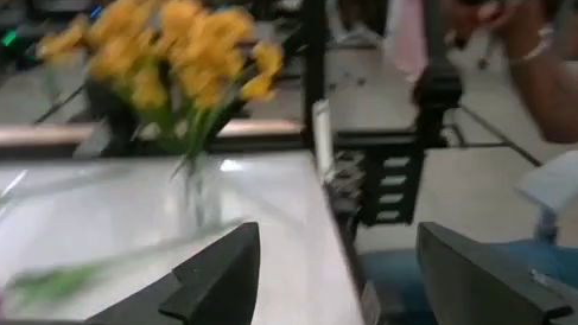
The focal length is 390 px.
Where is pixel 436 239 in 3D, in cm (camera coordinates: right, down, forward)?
(3.6, 1.9, 9.2)

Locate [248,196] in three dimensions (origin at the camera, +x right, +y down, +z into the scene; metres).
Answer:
(-0.066, 0.056, 0.633)

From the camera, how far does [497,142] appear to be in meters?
2.862

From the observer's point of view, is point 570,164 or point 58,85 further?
point 58,85

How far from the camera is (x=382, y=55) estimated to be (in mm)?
5024

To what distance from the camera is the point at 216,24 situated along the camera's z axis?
404 millimetres

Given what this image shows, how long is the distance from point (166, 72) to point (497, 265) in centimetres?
42.5

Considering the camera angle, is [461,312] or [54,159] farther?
[54,159]

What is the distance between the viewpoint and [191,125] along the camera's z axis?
47.2 cm

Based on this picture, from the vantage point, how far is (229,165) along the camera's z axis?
73.2 centimetres

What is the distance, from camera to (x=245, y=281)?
3.39 inches

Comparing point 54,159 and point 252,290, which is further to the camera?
point 54,159

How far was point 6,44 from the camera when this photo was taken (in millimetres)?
4255

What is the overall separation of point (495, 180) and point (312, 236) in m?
2.229

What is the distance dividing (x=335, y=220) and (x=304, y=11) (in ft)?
1.152

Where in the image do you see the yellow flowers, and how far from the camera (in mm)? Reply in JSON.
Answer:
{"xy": [164, 49], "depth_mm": 433}

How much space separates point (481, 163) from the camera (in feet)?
8.423

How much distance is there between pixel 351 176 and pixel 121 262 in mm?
475
